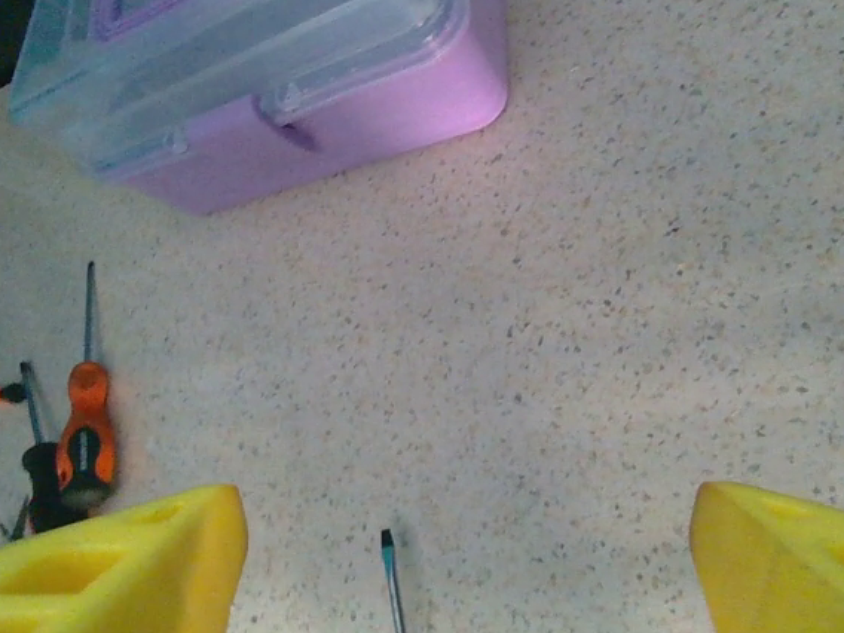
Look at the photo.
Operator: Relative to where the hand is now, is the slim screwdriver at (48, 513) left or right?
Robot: Left
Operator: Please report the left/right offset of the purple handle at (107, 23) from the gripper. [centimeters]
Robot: 18.1 centimeters left
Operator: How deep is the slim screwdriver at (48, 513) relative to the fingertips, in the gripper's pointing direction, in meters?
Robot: 0.193 meters
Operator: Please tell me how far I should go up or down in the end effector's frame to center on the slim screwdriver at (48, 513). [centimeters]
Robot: 20.8 centimeters down
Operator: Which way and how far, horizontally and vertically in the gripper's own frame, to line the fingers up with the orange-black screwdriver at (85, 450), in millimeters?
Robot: 237 millimeters left, 175 millimeters down
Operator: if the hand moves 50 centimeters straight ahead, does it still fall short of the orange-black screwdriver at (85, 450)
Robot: No
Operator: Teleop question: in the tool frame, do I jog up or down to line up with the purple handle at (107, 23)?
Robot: Up
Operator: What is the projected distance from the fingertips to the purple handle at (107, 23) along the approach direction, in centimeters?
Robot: 25.6 centimeters
